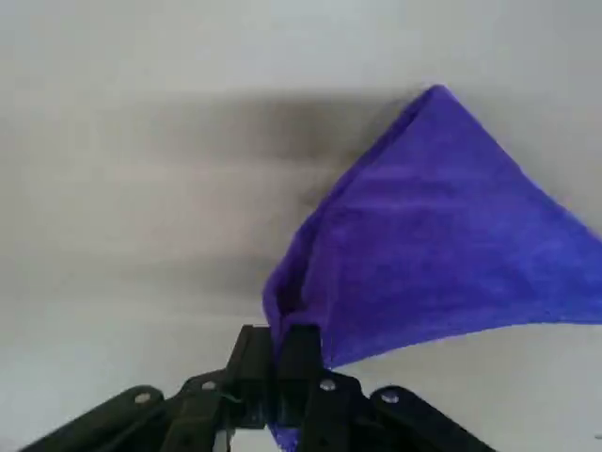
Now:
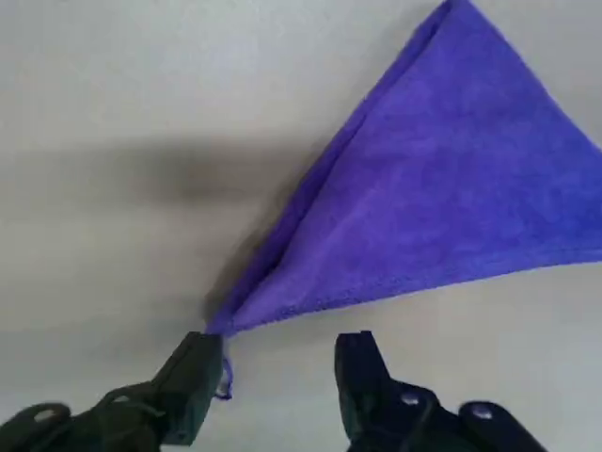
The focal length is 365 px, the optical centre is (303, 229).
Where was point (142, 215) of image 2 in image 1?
[141, 245]
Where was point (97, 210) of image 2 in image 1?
[110, 238]
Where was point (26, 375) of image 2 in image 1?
[63, 339]
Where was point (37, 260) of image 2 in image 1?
[70, 266]
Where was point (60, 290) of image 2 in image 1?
[85, 288]
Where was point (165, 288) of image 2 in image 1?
[157, 298]
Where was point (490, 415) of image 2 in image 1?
on the gripper
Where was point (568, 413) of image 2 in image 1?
out of view
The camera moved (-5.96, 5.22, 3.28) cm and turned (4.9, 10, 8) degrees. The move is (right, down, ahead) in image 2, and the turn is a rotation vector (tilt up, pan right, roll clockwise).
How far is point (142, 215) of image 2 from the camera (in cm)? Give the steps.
In image 1: (141, 245)
Lens distortion: small
With the camera's turn undone = (141, 245) rotated by (-4.9, -10, -8) degrees = (62, 309)
Disparity in y = 309 - 215 = 94 px
Pixels from centre = 309 - 229 = 80 px
Depth = (focal length × move down - pixels from centre × move ahead) / disparity = (365 × 5.22 - 80 × 3.28) / 94 = (1905.3 - 262.4) / 94 = 1642.9 / 94 = 17.5 cm
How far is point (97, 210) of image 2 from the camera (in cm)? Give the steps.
In image 1: (110, 238)
Lens distortion: small
With the camera's turn undone = (110, 238) rotated by (-4.9, -10, -8) degrees = (23, 308)
Disparity in y = 308 - 210 = 98 px
Pixels from centre = 308 - 229 = 79 px
Depth = (focal length × move down - pixels from centre × move ahead) / disparity = (365 × 5.22 - 79 × 3.28) / 98 = (1905.3 - 259.12) / 98 = 1646.18 / 98 = 16.8 cm
